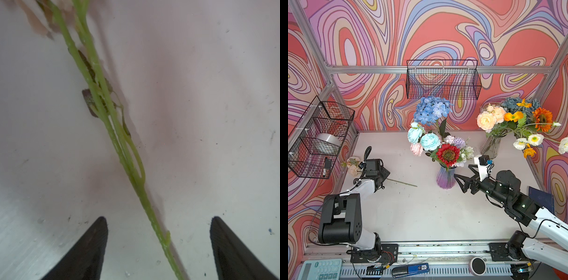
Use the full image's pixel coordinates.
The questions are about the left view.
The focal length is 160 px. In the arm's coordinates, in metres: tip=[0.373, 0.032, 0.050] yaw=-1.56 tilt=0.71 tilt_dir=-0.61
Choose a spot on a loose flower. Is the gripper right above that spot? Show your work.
Loose flower: pixel (125, 154)
Spot straight below the gripper: (136, 208)
Error right in the image ≈ -0.012 m
Error up in the image ≈ 0.041 m
Image right, in the arm's axes = (cos(yaw), sin(yaw)) = (cos(-1.56), sin(-1.56)) = (0.011, -1.000)
Image up, in the arm's axes = (-sin(yaw), cos(yaw)) = (1.000, 0.011)
Move = error right × image right + error up × image up = -0.012 × (0.011, -1.000) + 0.041 × (1.000, 0.011) = (0.041, 0.012) m
New position = tip + move = (0.373, 0.032) + (0.041, 0.012) = (0.414, 0.044) m
Length of the move = √(0.041² + 0.012²) = 0.043 m
Lined up (within 0.02 m)? 0.043 ≥ 0.02, so no
